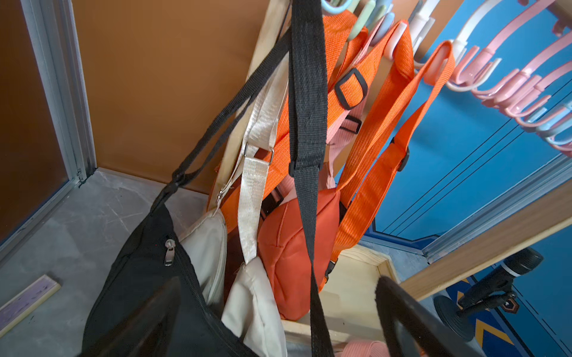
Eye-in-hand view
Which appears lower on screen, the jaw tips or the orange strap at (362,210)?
the jaw tips
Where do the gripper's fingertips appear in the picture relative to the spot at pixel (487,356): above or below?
above
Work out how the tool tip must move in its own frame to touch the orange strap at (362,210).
right: 128 mm, down: 98 mm, forward: 193 mm
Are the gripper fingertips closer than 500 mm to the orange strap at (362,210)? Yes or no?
yes
